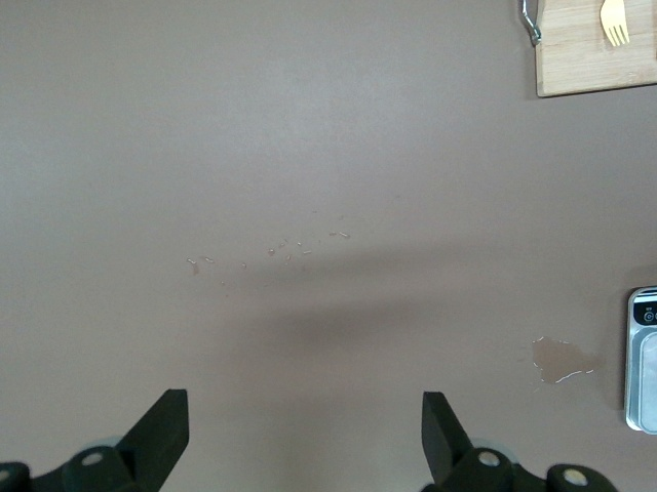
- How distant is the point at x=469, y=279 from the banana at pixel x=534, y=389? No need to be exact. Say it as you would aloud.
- no banana in this image
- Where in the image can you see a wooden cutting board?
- x=590, y=66
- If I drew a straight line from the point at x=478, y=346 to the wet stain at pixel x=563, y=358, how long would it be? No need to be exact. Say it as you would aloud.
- one hundred nineteen millimetres
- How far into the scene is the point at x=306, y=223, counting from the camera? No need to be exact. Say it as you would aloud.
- five hundred fifteen millimetres
